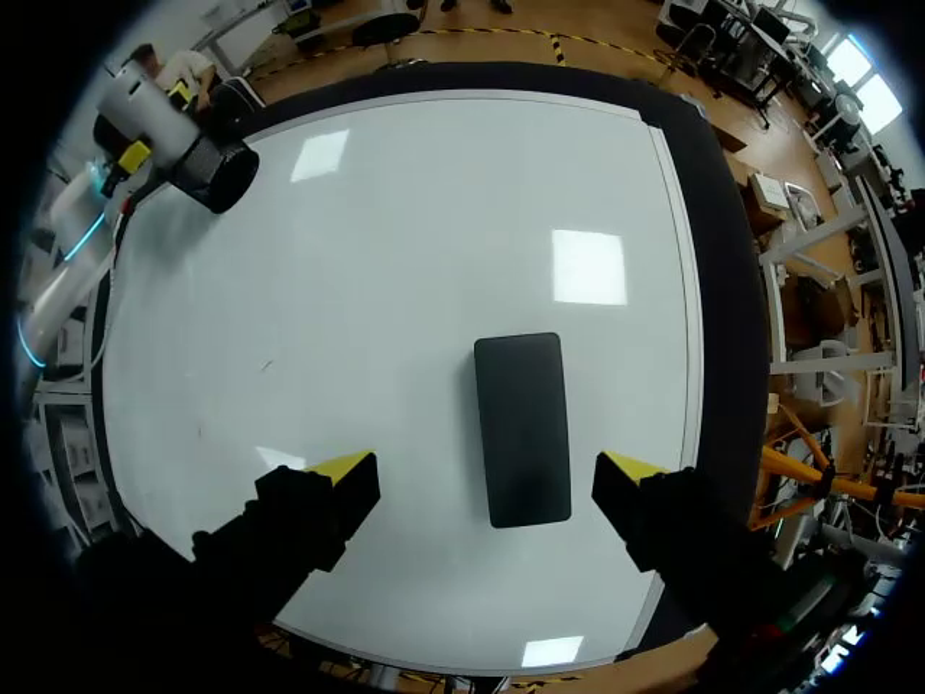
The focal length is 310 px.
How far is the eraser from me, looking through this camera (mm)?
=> 152
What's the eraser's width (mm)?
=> 45
